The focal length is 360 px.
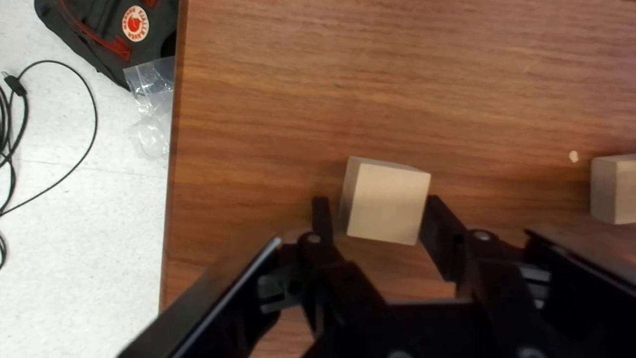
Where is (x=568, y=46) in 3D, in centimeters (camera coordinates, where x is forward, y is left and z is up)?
(16.9, -11.6, 6.1)

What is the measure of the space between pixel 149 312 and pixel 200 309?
1.073 meters

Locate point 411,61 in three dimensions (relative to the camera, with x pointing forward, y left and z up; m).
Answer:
(0.168, -0.043, 0.054)

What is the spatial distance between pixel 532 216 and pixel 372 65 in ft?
0.357

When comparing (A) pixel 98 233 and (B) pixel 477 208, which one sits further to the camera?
(A) pixel 98 233

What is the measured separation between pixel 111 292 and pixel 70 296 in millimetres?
109

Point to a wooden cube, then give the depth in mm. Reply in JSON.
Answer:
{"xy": [387, 206], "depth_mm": 152}

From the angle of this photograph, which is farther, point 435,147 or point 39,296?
point 39,296

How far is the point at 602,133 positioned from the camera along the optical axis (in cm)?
17.6

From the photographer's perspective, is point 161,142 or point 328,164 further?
point 161,142

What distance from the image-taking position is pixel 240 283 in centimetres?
10.1

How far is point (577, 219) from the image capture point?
18.2 cm

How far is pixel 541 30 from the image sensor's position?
0.167 m

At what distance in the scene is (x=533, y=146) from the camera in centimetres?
17.6

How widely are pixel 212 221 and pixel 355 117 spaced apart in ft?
0.278

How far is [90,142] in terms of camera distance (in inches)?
36.45

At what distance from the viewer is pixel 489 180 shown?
17.8 centimetres

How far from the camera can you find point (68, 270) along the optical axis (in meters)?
0.980
